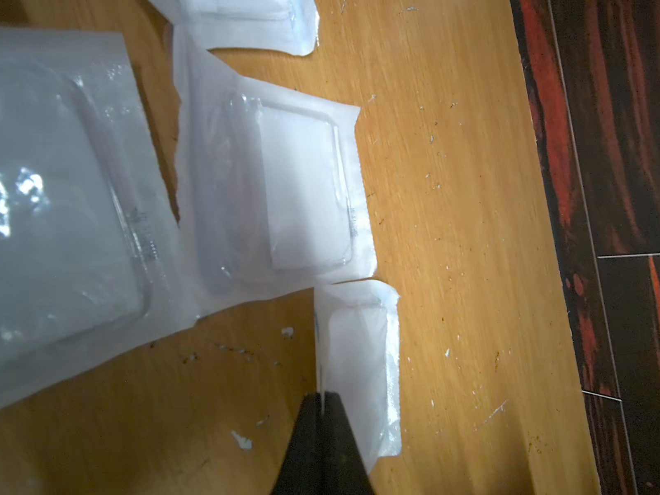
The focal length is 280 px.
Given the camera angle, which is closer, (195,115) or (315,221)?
(195,115)

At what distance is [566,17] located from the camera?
0.398 m

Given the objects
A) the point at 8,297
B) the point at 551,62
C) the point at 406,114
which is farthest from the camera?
the point at 551,62

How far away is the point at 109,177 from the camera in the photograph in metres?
0.087

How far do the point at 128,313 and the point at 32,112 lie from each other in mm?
62

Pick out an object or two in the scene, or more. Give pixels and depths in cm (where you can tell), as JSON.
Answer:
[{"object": "small gauze packet", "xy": [360, 351]}, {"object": "packets", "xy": [311, 186], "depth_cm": 14.9}]

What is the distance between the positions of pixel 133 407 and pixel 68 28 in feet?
0.398

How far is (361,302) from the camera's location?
0.156 meters

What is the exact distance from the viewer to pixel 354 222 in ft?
0.552

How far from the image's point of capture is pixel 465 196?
269mm

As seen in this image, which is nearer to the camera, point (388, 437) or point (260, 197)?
point (260, 197)

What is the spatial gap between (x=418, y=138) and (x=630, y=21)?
0.366 meters

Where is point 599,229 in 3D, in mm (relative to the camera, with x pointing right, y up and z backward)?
(390, 24, -425)

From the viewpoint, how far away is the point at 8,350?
0.071 metres

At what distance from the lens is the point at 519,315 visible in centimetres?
32.1

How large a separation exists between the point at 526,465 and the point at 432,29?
411 millimetres

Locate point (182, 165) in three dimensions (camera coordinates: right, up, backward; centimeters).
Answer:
(-5.8, 3.0, -10.7)

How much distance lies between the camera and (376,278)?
179 millimetres
